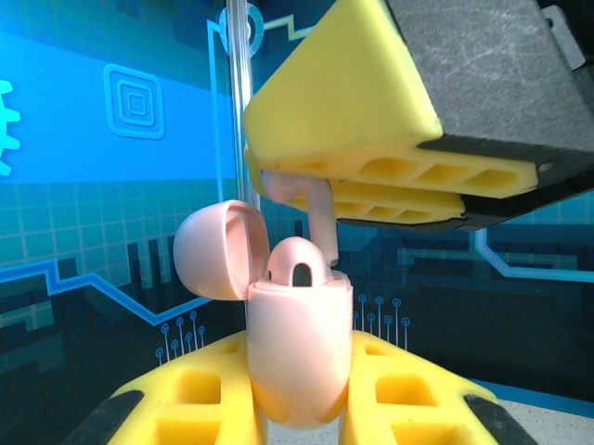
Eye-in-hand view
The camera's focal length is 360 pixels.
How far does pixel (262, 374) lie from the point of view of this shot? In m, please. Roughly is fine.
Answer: The z-distance from the camera to pixel (262, 374) is 0.06 m.
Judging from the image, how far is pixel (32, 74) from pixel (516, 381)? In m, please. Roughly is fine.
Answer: Straight-line distance, pixel (32, 74) to pixel (516, 381): 0.92 m.
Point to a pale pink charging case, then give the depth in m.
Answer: (299, 343), 0.06 m
